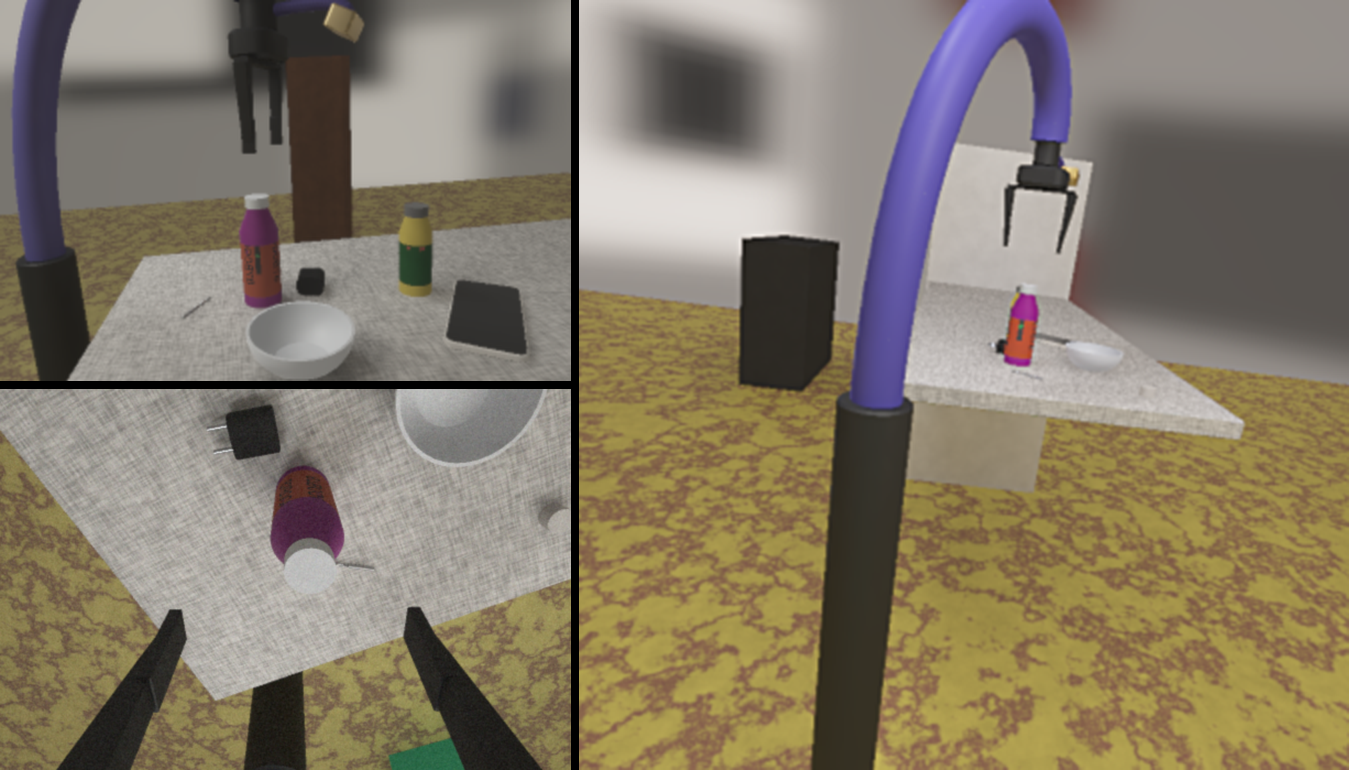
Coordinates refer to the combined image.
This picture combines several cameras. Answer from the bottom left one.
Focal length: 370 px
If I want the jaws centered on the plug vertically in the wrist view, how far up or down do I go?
0.05 m up
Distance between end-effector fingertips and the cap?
about 0.30 m
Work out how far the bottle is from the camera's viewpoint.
about 0.22 m
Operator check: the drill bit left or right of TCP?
right
